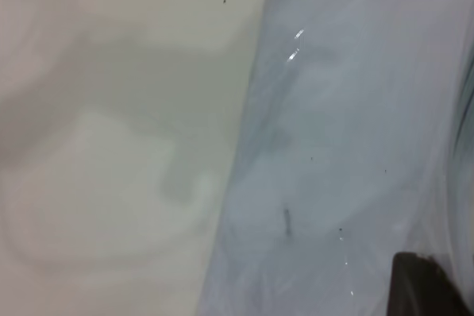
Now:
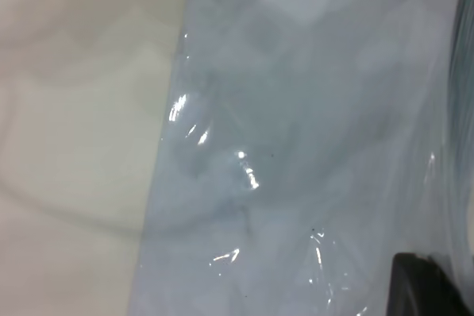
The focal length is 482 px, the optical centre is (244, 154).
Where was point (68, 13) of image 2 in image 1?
[146, 82]
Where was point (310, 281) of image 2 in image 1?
hidden
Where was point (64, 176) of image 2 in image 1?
[159, 226]
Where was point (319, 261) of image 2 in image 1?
hidden
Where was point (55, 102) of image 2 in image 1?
[144, 161]
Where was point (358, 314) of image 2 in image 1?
out of view
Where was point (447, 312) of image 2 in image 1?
on the gripper
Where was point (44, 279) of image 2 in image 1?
out of view
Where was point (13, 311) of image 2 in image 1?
out of view
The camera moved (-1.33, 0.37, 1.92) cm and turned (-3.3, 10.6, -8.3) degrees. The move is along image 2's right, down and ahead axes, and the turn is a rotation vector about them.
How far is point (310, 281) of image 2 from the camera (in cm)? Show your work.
Match in image 1: hidden, so can't triangulate
Estimated depth: about 24.0 cm
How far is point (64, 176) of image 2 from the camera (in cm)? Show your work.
Match in image 1: (159, 226)
Lens distortion: small
With the camera's turn undone = (159, 226) rotated by (3.3, -10.6, 8.3) degrees = (56, 181)
Disparity in x = 56 - 64 = -8 px, too small to triangulate
Estimated depth: about 28.3 cm
